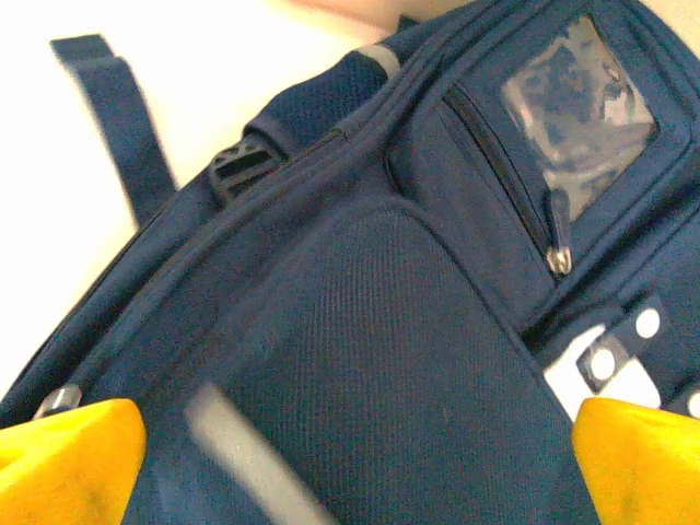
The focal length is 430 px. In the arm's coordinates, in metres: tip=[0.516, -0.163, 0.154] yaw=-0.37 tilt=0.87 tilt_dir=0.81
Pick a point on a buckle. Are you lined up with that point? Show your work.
Buckle: pixel (244, 163)
Going straight down, the gripper lands at: (249, 411)
Gap right in the picture ≈ -0.022 m
Gap up in the picture ≈ 0.091 m
Picture right, in the arm's axes = (cos(yaw), sin(yaw)) = (cos(-0.37), sin(-0.37)) = (0.932, -0.362)
Picture up, in the arm's axes = (-sin(yaw), cos(yaw)) = (0.362, 0.932)
Move = gap right × picture right + gap up × picture up = -0.022 × (0.932, -0.362) + 0.091 × (0.362, 0.932) = (0.012, 0.093) m
Target = tip + move = (0.516, -0.163) + (0.012, 0.093) = (0.528, -0.070) m
Length of the move = √(0.012² + 0.093²) = 0.094 m
Lined up (within 0.02 m)? 0.094 ≥ 0.02, so no
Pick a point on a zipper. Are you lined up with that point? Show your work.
Zipper: pixel (552, 243)
Going straight down, the gripper lands at: (249, 411)
Gap right in the picture ≈ 0.124 m
Gap up in the picture ≈ 0.076 m
Picture right, in the arm's axes = (cos(yaw), sin(yaw)) = (cos(-0.37), sin(-0.37)) = (0.932, -0.362)
Picture up, in the arm's axes = (-sin(yaw), cos(yaw)) = (0.362, 0.932)
Move = gap right × picture right + gap up × picture up = 0.124 × (0.932, -0.362) + 0.076 × (0.362, 0.932) = (0.143, 0.026) m
Target = tip + move = (0.516, -0.163) + (0.143, 0.026) = (0.659, -0.137) m
Length of the move = √(0.143² + 0.026²) = 0.145 m
Lined up (within 0.02 m)? 0.145 ≥ 0.02, so no
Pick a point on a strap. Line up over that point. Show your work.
Strap: pixel (105, 77)
Going straight down, the gripper lands at: (249, 411)
Gap right in the picture ≈ -0.086 m
Gap up in the picture ≈ 0.160 m
Picture right, in the arm's axes = (cos(yaw), sin(yaw)) = (cos(-0.37), sin(-0.37)) = (0.932, -0.362)
Picture up, in the arm's axes = (-sin(yaw), cos(yaw)) = (0.362, 0.932)
Move = gap right × picture right + gap up × picture up = -0.086 × (0.932, -0.362) + 0.160 × (0.362, 0.932) = (-0.022, 0.180) m
Target = tip + move = (0.516, -0.163) + (-0.022, 0.180) = (0.494, 0.017) m
Length of the move = √((-0.022)² + 0.180²) = 0.181 m
Lined up to begin with (within 0.02 m)? 0.181 ≥ 0.02, so no
